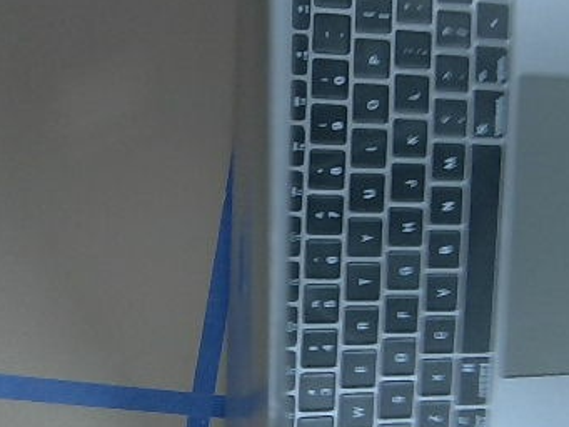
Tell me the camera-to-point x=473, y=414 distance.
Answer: 0.349 meters
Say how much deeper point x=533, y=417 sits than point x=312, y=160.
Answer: 0.048 meters
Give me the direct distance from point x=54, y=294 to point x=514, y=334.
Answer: 0.198 meters
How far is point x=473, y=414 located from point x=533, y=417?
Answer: 0.031 meters
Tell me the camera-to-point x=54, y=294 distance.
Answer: 0.310 meters
